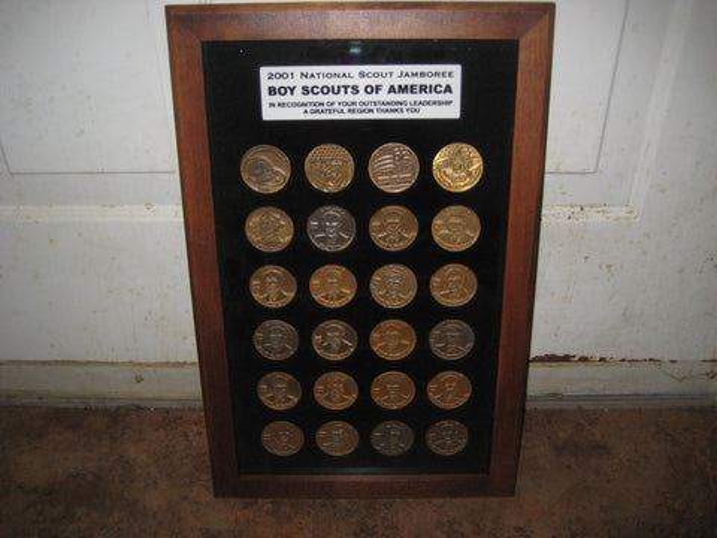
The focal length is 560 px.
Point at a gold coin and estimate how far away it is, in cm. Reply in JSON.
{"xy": [457, 168], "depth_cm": 43.9}
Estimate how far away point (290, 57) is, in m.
0.418
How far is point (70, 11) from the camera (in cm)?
51.2
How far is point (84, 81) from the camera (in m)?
0.531
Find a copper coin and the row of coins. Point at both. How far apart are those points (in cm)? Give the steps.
Copper coin: pixel (265, 169), depth ~ 44.1 cm
Row of coins: pixel (381, 166), depth ~ 43.9 cm
Gap in the image plane ~ 9.2 cm
Depth gap = 44.1 - 43.9 = 0.2 cm
Total distance = sqrt(gap in the image plane**2 + depth gap**2) = sqrt(9.2**2 + 0.2**2) = 9.2 cm
